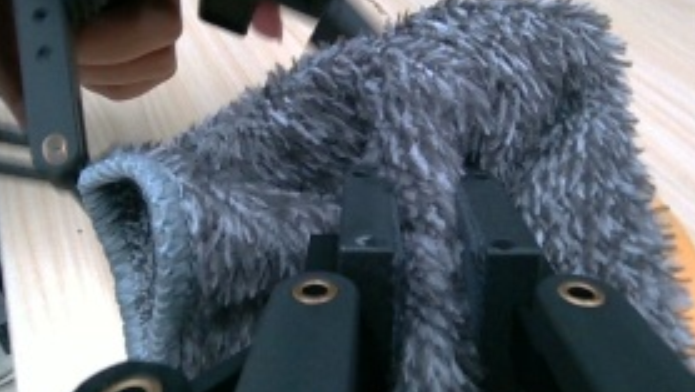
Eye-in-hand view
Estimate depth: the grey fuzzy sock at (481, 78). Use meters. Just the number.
0.092
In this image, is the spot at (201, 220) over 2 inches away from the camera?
yes
